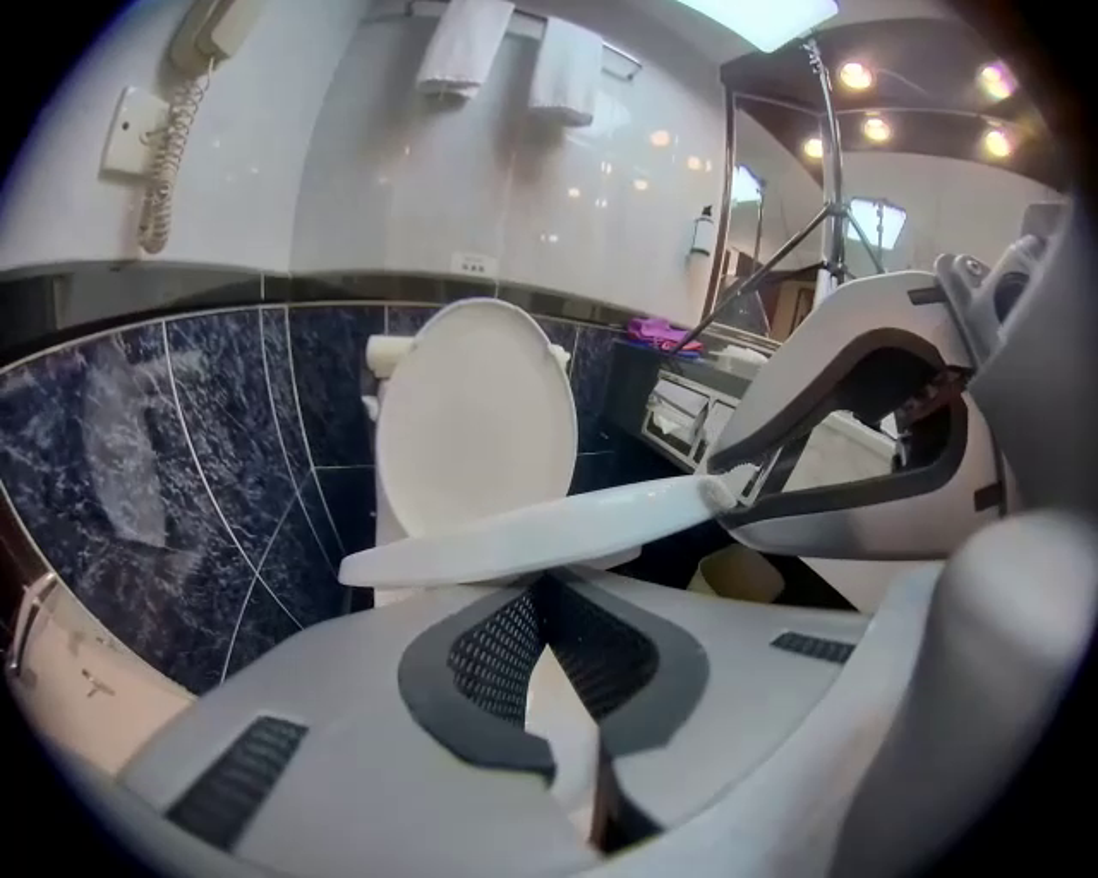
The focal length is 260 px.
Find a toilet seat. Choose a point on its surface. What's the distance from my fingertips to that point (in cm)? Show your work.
Where the fingertips would meet: pixel (561, 555), depth ≈ 11.0 cm
Toilet seat: pixel (534, 535), depth ≈ 7.8 cm
Forward = object depth − fingertip depth = 7.8 − 11.0 = -3.2 cm
Right of the fingertips ≈ -1.1 cm
Down from the fingertips ≈ -2.2 cm
Distance = √(forward² + right² + down²) = √((-3.2)² + (-1.1)² + (-2.2)²) = 4.0 cm
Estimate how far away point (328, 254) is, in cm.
37.1
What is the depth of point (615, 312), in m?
0.66
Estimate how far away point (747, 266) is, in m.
0.70
